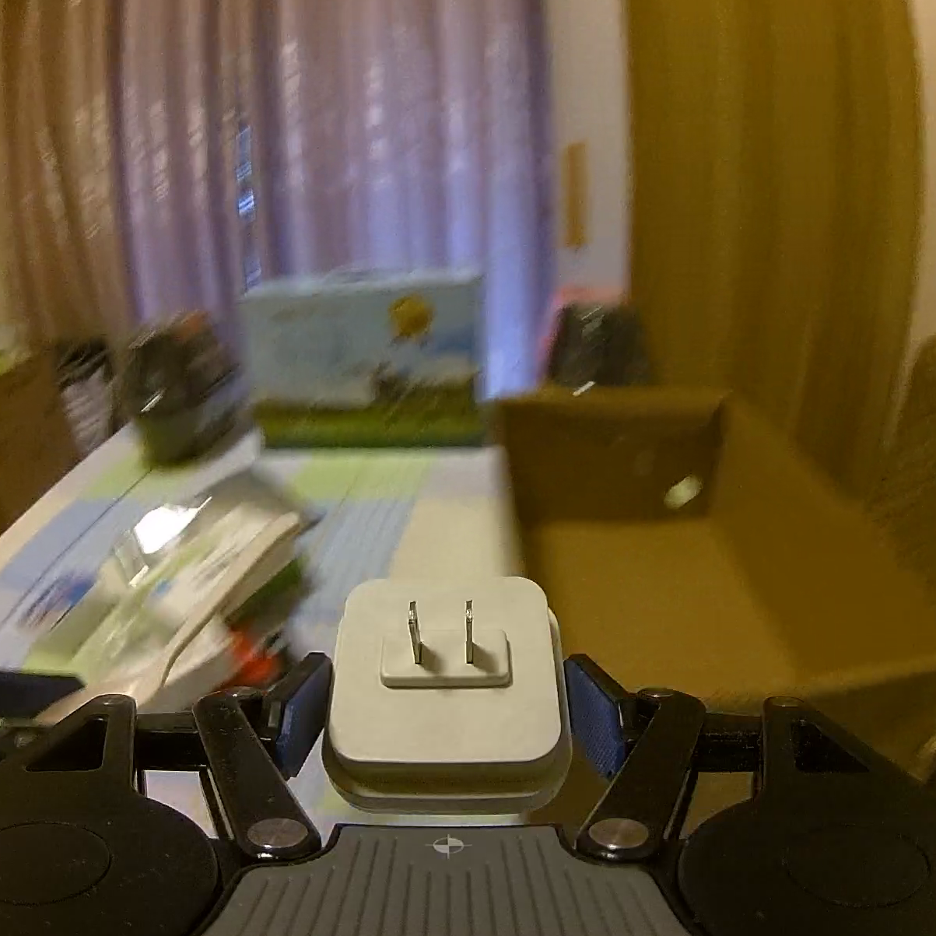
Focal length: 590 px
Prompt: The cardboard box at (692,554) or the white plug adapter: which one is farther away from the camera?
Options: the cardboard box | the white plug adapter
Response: the cardboard box

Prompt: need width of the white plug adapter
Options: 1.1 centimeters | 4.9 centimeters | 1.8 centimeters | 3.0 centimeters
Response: 4.9 centimeters

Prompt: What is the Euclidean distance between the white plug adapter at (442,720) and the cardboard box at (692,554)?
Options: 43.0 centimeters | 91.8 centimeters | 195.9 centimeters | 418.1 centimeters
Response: 43.0 centimeters

